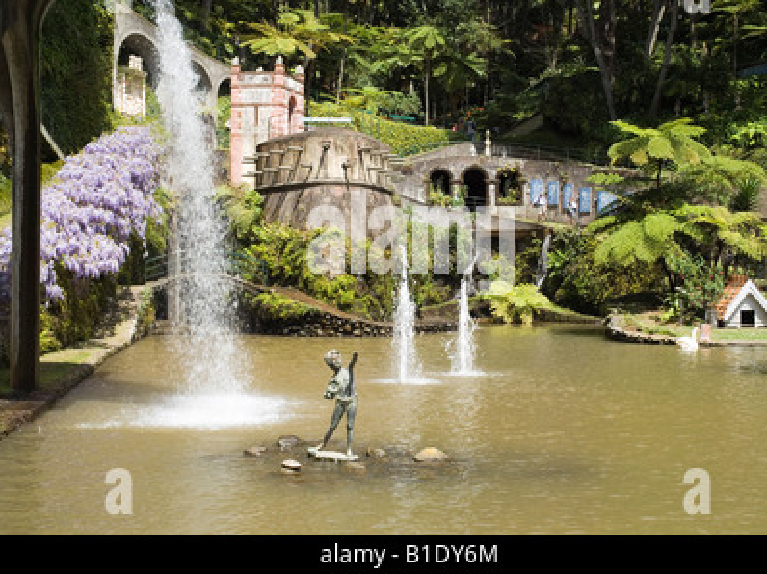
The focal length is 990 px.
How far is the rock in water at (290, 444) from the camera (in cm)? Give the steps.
Edge pixels: (275, 444), (301, 441)
Physical size ≈ 31.5 cm
Size in pixels = sqrt((301 - 275)^2 + (444 - 441)^2) = 26 px
Distance from the camera = focal length * physical size / size in pixels = 990 * 31.5 / 26 = 1199.4 cm
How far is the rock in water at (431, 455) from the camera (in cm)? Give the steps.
Edge pixels: (413, 457), (449, 456)
Physical size ≈ 40.2 cm
Size in pixels = sqrt((449 - 413)^2 + (457 - 456)^2) = 36 px
Distance from the camera = focal length * physical size / size in pixels = 990 * 40.2 / 36 = 1105.5 cm
